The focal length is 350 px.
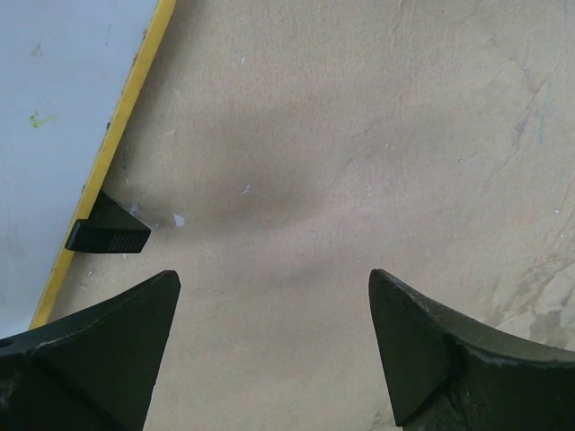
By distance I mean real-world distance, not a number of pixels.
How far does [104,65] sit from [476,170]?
184mm

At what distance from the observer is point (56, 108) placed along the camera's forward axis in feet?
0.379

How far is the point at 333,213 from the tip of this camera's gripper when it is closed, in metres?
0.057

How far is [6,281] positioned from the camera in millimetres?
135

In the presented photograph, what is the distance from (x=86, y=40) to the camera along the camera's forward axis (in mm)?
112

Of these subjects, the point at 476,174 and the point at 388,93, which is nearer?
the point at 388,93

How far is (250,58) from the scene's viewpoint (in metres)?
0.153

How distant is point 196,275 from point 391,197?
0.113 meters

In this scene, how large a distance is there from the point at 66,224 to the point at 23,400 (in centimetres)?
9.4

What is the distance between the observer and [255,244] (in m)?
0.187

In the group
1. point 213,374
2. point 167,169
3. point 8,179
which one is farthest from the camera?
point 213,374

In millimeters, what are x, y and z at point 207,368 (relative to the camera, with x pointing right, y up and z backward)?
(-52, -92, -212)

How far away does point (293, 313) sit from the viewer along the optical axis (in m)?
0.208

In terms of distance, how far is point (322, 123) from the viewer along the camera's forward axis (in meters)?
0.169

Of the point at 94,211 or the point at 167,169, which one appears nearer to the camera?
the point at 94,211

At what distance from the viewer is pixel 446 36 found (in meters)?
0.163

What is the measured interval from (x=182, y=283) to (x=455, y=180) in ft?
0.525

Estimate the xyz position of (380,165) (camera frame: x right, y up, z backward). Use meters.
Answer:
(0.046, 0.028, -0.182)

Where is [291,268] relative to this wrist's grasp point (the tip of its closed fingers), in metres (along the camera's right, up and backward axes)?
(0.008, -0.003, -0.048)

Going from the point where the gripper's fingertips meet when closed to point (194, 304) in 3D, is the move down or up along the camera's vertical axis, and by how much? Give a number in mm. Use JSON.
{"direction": "down", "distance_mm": 23}

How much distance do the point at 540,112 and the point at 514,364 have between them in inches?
7.20

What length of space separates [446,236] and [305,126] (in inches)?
4.28

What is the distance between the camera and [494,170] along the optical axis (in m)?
0.195

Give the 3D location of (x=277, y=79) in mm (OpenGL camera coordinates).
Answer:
(-7, 63, -158)

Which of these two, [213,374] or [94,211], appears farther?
[213,374]

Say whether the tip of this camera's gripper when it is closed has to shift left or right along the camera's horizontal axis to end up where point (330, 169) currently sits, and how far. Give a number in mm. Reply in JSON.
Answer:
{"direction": "right", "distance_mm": 28}

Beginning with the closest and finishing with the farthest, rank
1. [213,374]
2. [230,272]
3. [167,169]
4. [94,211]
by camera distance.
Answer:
[94,211]
[167,169]
[230,272]
[213,374]
